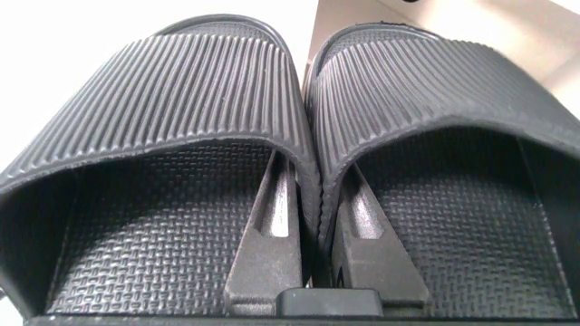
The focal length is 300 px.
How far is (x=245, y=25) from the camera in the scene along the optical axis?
175 mm

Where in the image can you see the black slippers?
(290, 127)

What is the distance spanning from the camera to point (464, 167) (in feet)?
0.380
